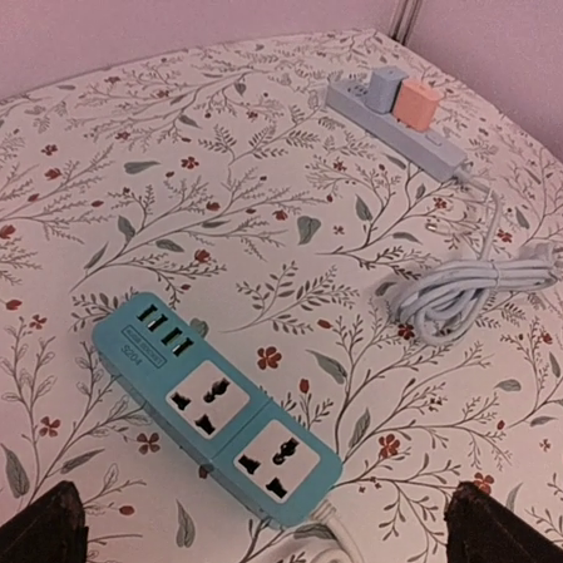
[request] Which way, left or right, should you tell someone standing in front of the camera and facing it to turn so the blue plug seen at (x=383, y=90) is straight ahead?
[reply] left
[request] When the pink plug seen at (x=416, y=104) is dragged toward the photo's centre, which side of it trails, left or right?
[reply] right
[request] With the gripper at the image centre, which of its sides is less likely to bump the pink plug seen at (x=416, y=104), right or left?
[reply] left
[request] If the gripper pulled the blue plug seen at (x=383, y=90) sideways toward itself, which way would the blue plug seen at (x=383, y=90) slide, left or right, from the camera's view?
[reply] left
